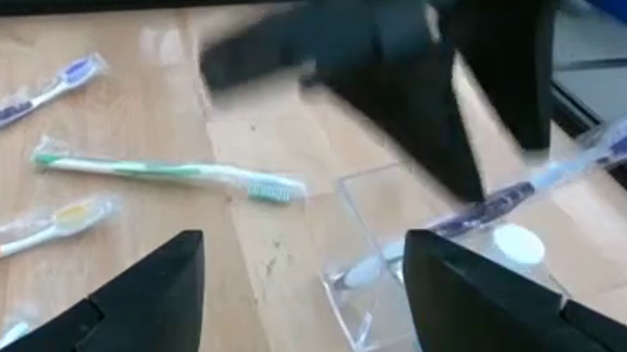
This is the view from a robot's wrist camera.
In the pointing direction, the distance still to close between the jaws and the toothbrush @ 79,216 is 8.4 inches.
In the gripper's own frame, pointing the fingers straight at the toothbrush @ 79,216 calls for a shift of 4.7 inches left and 4.0 inches down.
